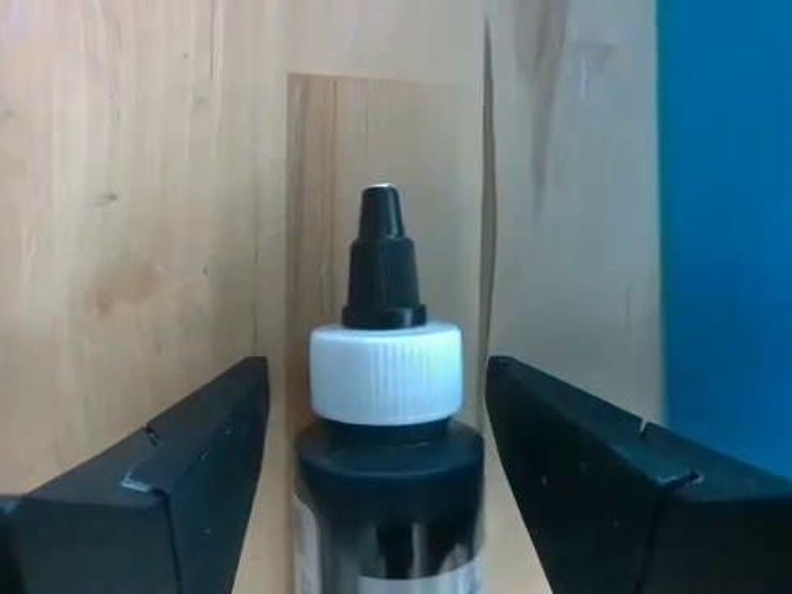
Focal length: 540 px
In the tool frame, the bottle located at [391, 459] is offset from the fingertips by 2 mm to the left, 0 mm down and 23 mm back.
